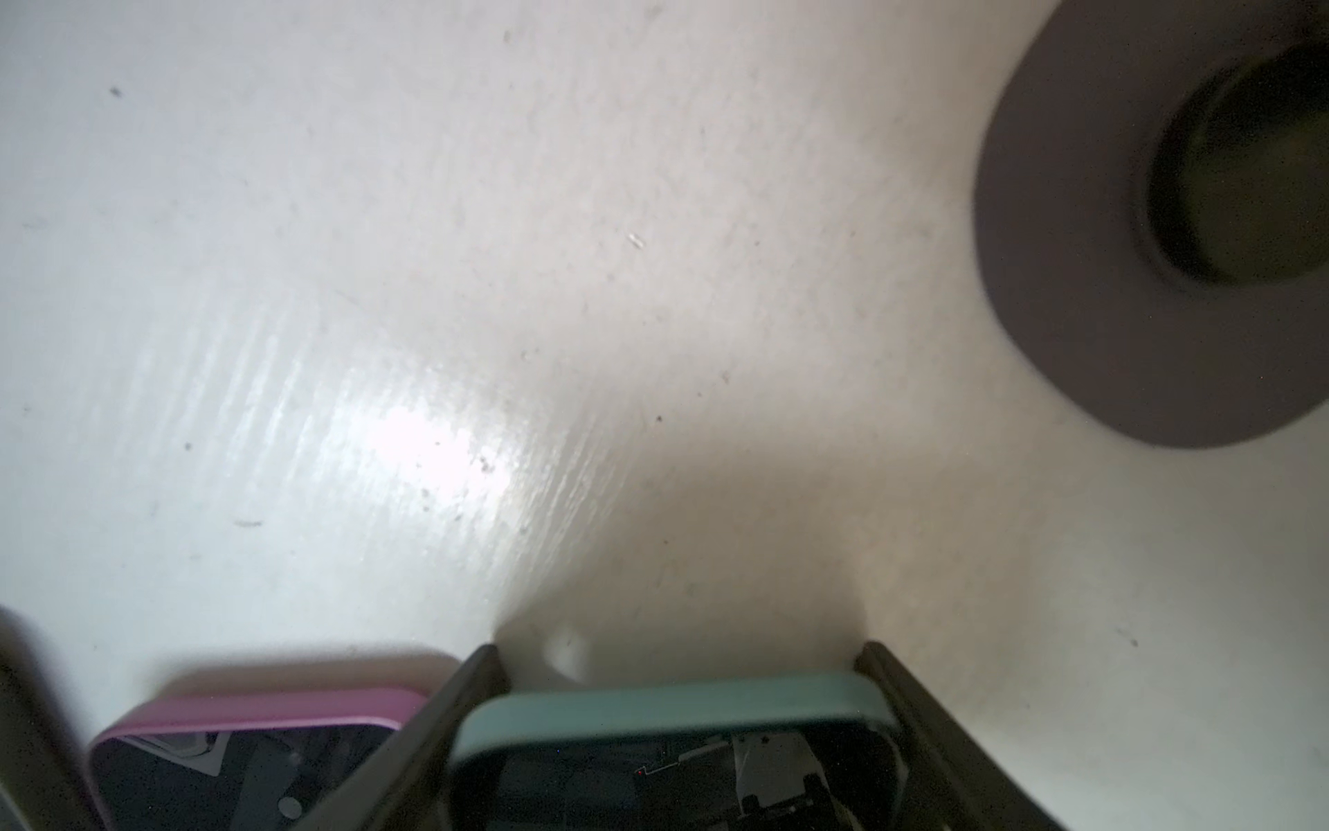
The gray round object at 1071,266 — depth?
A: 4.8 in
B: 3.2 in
B
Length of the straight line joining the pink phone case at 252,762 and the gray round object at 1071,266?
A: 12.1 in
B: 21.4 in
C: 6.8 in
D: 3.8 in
C
